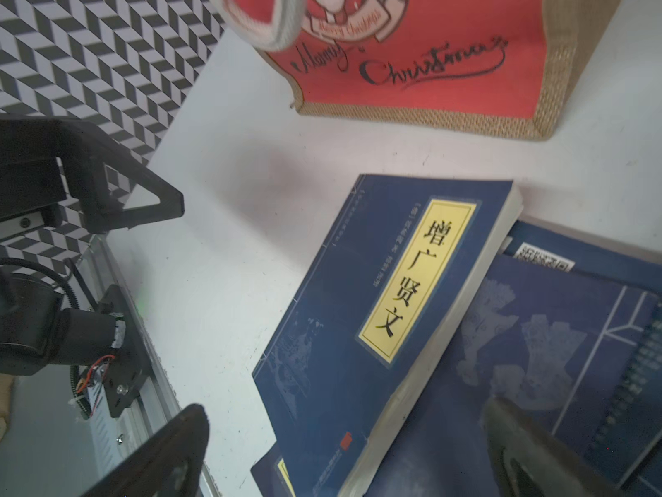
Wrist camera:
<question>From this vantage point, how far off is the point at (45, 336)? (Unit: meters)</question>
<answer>About 0.270m</answer>
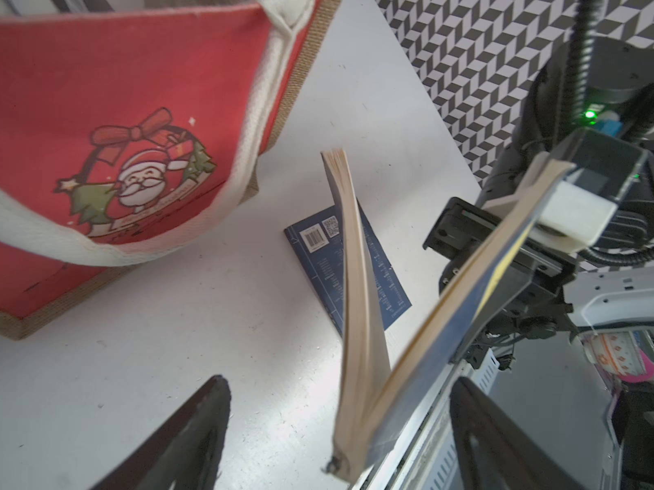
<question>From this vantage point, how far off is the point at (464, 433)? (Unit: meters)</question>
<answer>About 0.082m</answer>
